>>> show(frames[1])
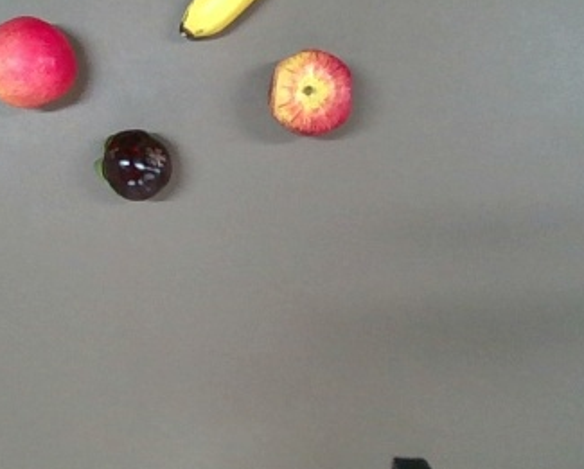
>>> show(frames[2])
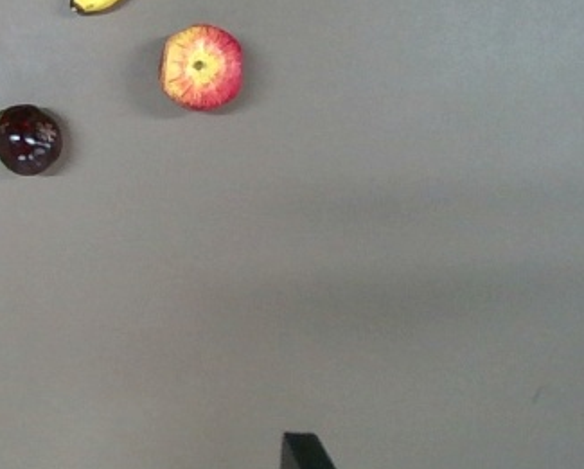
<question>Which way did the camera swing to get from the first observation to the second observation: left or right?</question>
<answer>right</answer>
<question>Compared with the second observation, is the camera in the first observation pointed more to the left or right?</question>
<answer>left</answer>
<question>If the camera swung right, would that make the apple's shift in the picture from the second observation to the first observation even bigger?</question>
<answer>no</answer>
